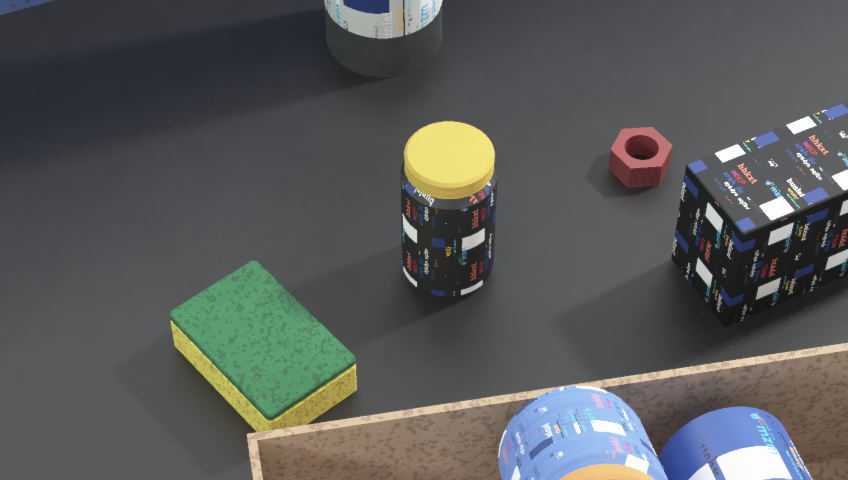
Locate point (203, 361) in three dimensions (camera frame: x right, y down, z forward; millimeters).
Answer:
(-141, 78, 1169)

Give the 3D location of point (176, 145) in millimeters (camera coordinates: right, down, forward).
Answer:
(-179, -68, 1320)

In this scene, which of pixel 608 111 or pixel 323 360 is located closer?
pixel 323 360

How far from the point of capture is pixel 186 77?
136.5cm

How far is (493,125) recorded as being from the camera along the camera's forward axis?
4.373 feet

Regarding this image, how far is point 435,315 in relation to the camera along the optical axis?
121.9cm

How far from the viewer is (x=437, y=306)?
1.224 m

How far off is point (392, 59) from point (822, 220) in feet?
1.161

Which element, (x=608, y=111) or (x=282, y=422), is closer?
(x=282, y=422)

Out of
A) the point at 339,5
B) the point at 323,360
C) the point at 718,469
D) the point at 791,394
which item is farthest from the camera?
the point at 339,5

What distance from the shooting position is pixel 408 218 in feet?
3.881

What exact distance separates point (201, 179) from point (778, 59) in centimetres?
44.3

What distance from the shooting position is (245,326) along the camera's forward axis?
1169 mm

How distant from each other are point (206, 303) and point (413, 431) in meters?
0.212

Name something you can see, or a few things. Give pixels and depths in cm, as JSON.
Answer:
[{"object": "nut", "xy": [644, 146], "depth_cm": 130.7}]

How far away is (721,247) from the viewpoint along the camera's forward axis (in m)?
1.174

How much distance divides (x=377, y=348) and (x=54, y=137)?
30.5 centimetres

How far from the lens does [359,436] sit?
40.40 inches
